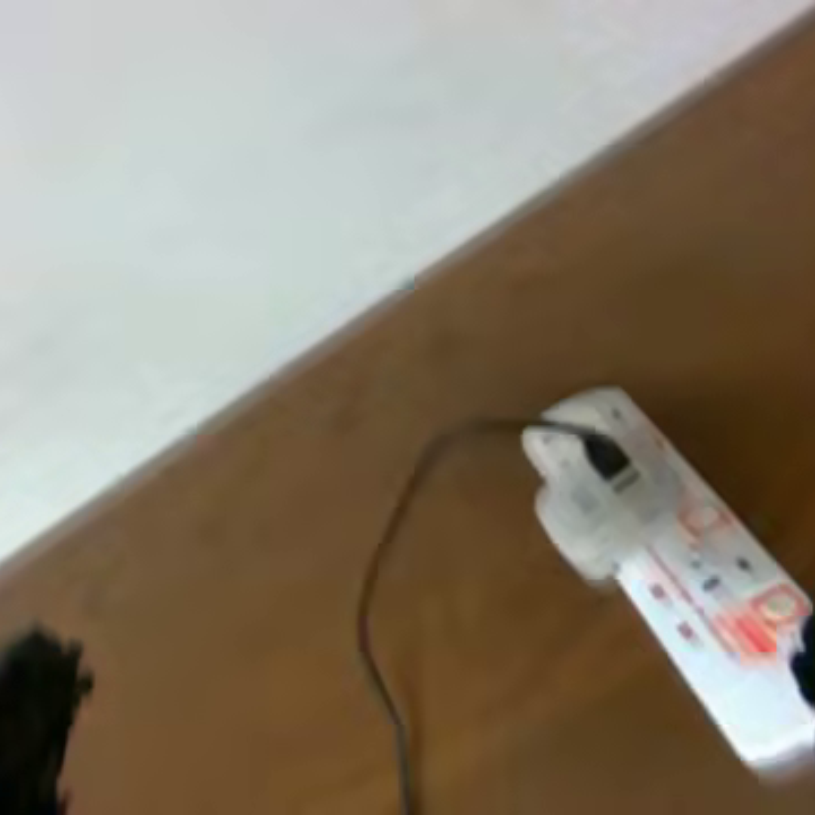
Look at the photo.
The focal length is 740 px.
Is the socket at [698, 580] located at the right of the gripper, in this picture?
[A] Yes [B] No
[A]

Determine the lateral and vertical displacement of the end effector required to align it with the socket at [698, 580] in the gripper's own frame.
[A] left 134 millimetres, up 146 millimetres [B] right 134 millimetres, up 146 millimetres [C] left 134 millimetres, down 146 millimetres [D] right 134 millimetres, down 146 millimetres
[D]

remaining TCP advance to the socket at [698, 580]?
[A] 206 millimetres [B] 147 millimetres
[A]

